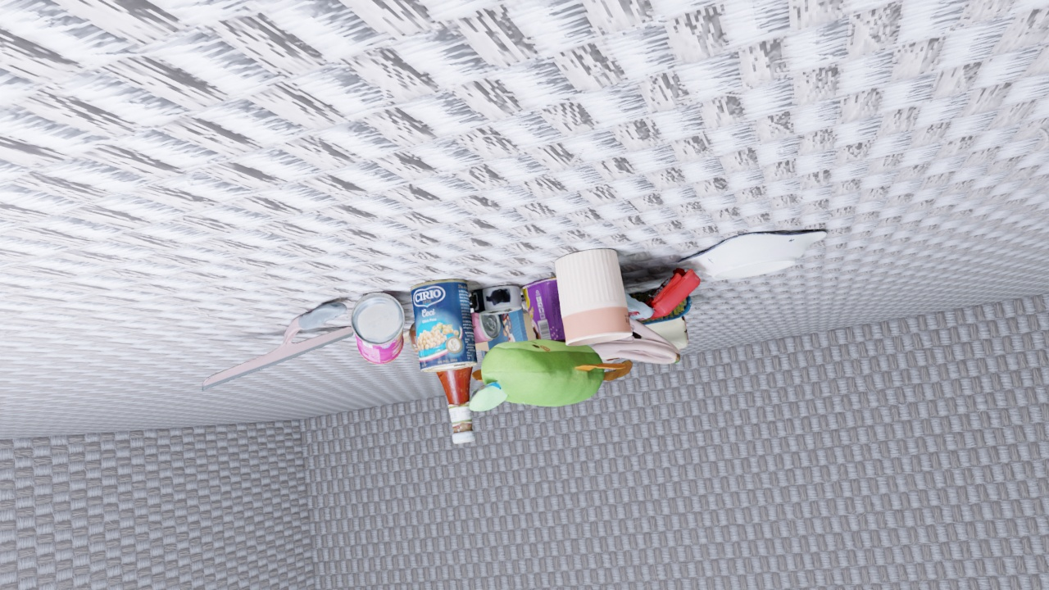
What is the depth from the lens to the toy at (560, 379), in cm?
97.5
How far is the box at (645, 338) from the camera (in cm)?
138.0
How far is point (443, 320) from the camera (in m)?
0.93
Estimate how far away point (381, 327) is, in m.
1.02
